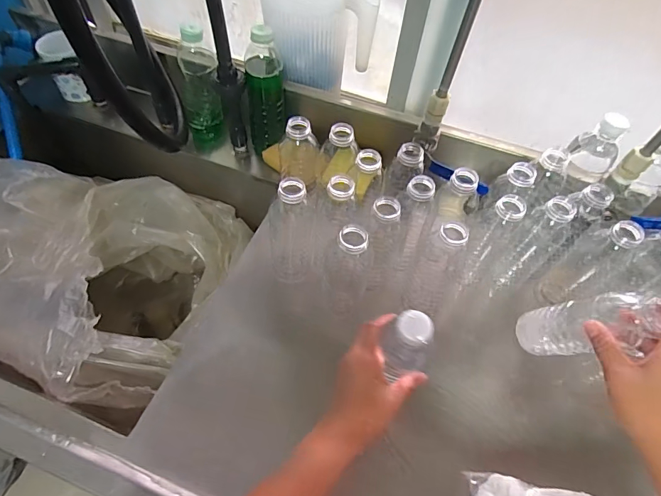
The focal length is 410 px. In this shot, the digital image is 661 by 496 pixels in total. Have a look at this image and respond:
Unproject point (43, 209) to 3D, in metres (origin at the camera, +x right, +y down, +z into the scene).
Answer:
(-0.490, -0.066, 0.692)

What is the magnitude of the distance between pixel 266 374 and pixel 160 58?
0.58 meters

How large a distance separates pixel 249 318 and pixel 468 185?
0.33 meters

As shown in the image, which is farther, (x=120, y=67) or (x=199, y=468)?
(x=120, y=67)

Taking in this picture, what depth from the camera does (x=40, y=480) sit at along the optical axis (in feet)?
3.96

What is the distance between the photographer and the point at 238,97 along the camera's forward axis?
25.27 inches

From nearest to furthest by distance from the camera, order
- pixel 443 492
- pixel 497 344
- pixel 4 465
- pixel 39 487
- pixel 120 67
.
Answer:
pixel 443 492, pixel 497 344, pixel 120 67, pixel 4 465, pixel 39 487

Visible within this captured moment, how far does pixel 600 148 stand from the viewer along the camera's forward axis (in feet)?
1.72

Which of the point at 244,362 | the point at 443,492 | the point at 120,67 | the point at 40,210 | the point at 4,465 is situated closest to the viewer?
the point at 443,492

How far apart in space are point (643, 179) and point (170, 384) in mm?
663

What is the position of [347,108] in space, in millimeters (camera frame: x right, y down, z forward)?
(29, -236, 684)

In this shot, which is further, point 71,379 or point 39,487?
point 39,487

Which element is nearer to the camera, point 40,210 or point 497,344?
point 497,344

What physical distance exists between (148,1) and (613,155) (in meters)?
0.86

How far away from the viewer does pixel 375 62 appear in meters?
0.72

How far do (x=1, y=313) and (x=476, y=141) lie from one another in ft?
2.49

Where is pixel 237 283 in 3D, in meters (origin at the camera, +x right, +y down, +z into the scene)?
(-0.130, 0.050, 0.565)

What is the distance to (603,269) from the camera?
536 millimetres

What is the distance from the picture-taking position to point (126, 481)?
44.3 cm

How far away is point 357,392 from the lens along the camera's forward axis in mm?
397

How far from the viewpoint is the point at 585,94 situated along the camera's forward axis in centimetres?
61.4

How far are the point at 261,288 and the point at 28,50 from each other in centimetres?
64.6

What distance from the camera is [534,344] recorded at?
18.86 inches
